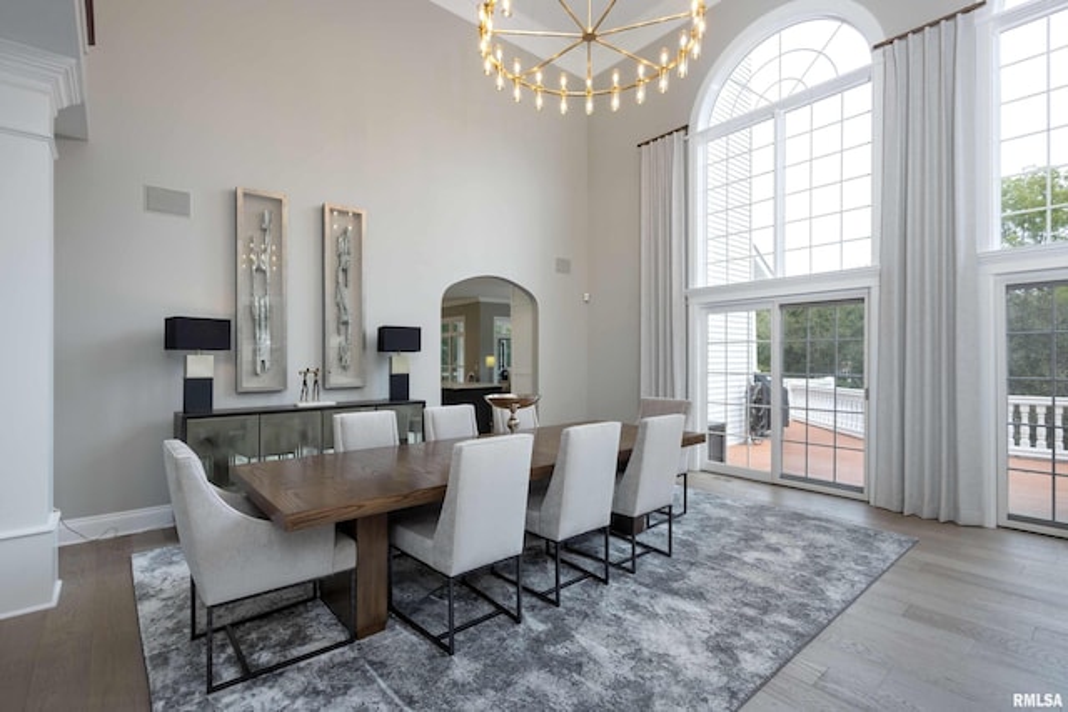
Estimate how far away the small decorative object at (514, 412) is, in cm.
346.9
